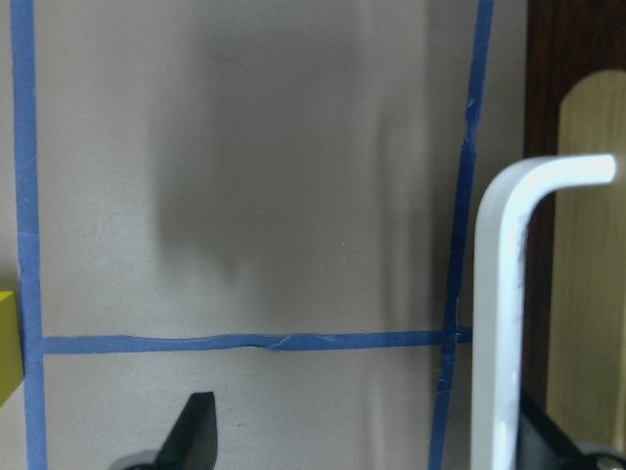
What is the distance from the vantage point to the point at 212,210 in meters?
0.252

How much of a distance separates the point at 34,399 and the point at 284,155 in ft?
0.632

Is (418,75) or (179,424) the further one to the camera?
(418,75)

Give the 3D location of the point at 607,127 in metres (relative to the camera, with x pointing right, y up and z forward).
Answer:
(0.115, 0.042, 0.178)

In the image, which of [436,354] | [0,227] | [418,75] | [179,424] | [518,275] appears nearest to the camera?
[179,424]

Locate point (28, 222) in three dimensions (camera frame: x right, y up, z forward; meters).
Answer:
(-0.148, 0.006, 0.232)

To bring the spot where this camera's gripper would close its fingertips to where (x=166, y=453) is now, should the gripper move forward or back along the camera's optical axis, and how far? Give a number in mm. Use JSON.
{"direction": "back", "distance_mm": 49}

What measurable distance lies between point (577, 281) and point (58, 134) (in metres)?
0.252

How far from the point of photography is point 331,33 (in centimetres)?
25.0

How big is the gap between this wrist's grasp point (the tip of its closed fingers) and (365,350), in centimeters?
12.8

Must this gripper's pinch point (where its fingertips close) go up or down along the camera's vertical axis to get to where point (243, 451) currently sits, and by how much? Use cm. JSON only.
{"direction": "down", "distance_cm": 7.6}

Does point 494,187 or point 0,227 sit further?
point 0,227

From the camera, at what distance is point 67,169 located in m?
0.232

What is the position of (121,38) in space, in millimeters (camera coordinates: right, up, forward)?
(-99, 98, 227)

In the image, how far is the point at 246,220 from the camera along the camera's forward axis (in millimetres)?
257

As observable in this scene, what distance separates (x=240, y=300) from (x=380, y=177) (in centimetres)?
11.0

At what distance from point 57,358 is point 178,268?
8.1 cm

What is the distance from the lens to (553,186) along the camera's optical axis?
0.544 ft

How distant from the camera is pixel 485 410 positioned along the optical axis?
0.503 feet

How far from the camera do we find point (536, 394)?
0.225m

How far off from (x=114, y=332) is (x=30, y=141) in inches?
4.27

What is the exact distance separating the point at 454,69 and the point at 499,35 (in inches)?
1.38

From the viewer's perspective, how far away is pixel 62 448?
255 millimetres

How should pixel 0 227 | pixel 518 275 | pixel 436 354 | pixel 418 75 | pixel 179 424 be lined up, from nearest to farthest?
pixel 179 424
pixel 518 275
pixel 0 227
pixel 418 75
pixel 436 354

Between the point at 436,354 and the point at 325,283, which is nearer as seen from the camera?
the point at 325,283

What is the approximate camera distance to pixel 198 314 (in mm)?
260

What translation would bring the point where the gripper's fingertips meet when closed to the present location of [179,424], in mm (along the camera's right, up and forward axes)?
(-50, 6, -36)
